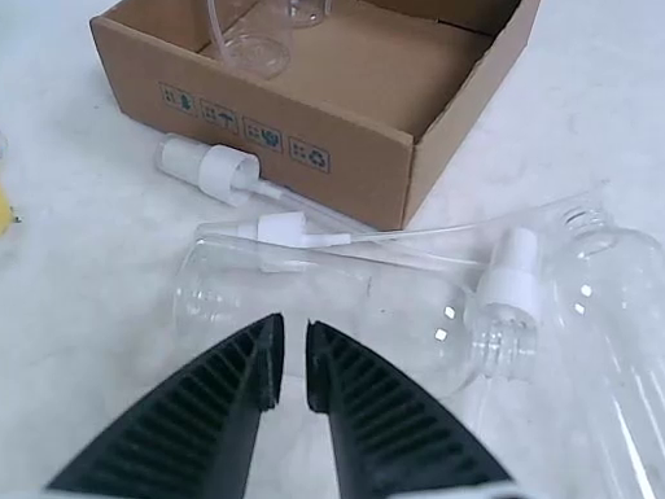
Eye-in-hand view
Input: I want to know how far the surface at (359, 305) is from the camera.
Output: 225 mm
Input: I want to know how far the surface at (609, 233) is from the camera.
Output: 241 mm
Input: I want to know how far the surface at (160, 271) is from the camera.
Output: 236 mm
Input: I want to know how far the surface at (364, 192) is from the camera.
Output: 231 mm
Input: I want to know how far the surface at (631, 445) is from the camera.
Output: 194 mm
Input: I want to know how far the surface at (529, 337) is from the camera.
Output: 216 mm
